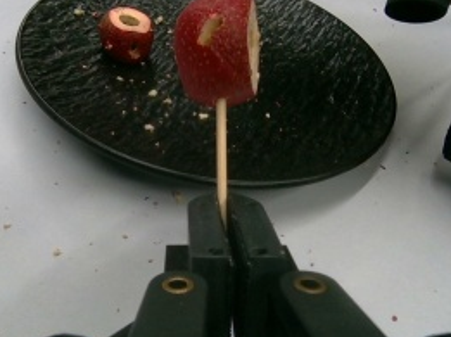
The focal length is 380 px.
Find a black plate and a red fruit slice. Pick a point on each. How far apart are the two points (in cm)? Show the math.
Black plate: at (311, 128), depth ≈ 19.3 cm
Red fruit slice: at (125, 25), depth ≈ 19.8 cm
Gap across the image ≈ 11.2 cm
Depth gap = 19.8 - 19.3 = 0.5 cm
Straight-line distance = sqrt(gap across the image^2 + depth gap^2) = sqrt(11.2^2 + 0.5^2) = 11.2 cm
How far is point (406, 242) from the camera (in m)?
0.172
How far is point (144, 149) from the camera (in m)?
0.158
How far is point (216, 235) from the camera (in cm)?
8.5
